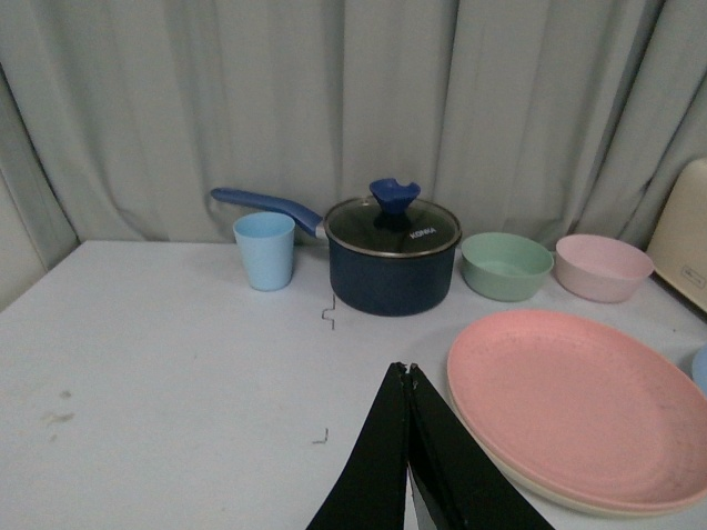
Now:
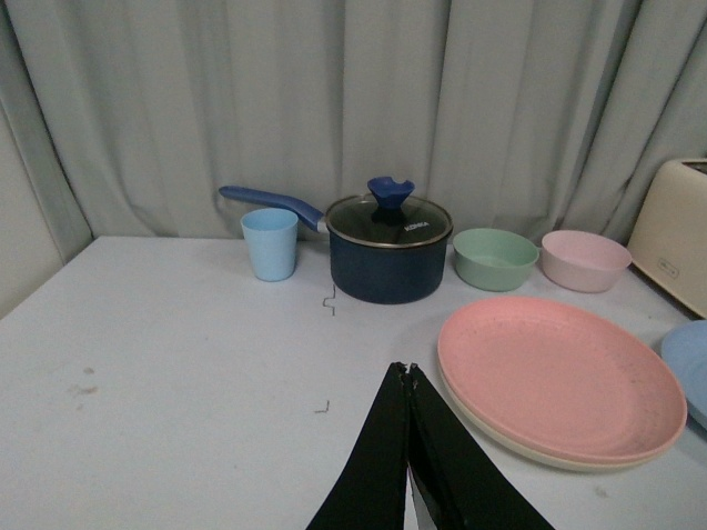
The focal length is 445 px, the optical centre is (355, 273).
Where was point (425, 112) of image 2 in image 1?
[432, 109]
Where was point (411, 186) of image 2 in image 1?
[416, 189]
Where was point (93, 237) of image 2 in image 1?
[79, 241]
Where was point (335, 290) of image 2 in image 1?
[335, 301]
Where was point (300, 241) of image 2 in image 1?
[297, 246]
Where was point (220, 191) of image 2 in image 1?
[212, 194]
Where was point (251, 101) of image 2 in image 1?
[243, 97]
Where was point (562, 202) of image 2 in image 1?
[577, 205]
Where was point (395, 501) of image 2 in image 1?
on the gripper
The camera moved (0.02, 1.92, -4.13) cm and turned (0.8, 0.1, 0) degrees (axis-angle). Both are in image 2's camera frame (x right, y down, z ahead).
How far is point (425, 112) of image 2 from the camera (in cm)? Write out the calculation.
In image 1: (432, 109)
Lens distortion: small
Corrected for the turn = (432, 109) rotated by (-0.8, -0.1, 0) degrees = (431, 116)
Disparity in x = 431 - 425 = 6 px, too small to triangulate
Depth ≈ 58.9 cm
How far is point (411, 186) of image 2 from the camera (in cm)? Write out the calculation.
In image 1: (416, 189)
Lens distortion: small
Corrected for the turn = (416, 189) rotated by (-0.8, -0.1, 0) degrees = (415, 195)
Disparity in y = 195 - 186 = 9 px, too small to triangulate
Depth ≈ 56.8 cm
